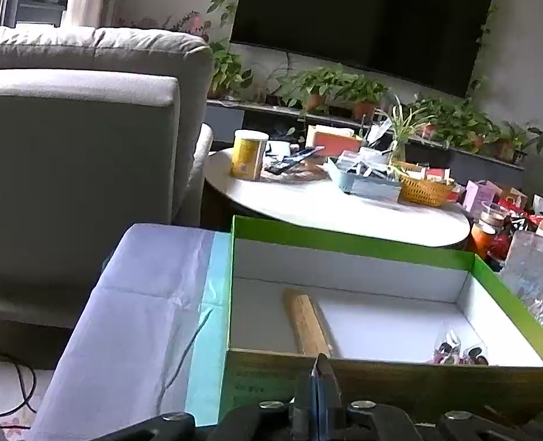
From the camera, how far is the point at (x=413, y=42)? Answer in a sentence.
The camera is separated from the point at (x=413, y=42) by 257.7 centimetres.

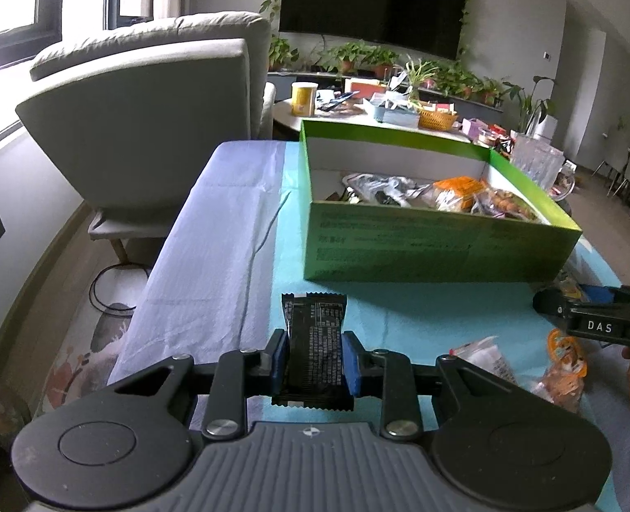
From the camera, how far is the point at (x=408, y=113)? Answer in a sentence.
The camera is separated from the point at (x=408, y=113) by 95.2 centimetres.

